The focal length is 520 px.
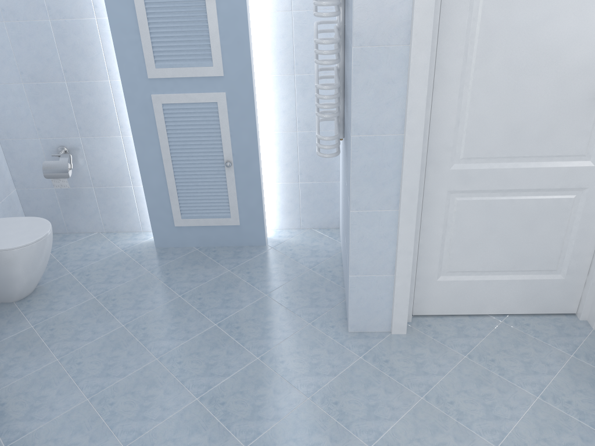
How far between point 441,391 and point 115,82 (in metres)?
2.36

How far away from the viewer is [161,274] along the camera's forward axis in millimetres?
2986

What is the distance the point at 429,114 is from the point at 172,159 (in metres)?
1.54

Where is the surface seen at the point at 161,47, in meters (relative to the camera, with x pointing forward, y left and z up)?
(2.64, 0.70, 0.90)

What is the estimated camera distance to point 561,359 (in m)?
2.29

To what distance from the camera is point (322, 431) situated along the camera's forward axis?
2009 millimetres

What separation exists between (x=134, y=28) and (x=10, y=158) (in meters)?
1.26

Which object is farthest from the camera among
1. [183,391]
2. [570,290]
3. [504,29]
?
[570,290]

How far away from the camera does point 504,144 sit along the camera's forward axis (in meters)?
2.12

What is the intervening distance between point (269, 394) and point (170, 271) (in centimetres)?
112

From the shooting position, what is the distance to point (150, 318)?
264 cm

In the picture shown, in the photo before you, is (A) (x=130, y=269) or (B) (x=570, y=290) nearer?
(B) (x=570, y=290)

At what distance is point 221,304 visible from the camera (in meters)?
2.72

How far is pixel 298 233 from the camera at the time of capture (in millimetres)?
3331

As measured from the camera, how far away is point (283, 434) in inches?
78.9

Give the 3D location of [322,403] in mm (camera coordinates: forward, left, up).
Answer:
(2128, -104, -748)

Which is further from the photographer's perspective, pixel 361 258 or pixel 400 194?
pixel 361 258

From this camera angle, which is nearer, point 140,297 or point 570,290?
point 570,290

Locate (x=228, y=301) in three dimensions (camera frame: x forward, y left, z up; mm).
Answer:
(2741, 366, -419)

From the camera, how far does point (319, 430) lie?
2015 mm

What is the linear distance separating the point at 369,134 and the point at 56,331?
1832 mm

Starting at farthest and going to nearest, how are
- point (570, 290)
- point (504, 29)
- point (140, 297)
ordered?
point (140, 297) → point (570, 290) → point (504, 29)

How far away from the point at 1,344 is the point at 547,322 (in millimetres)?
2662
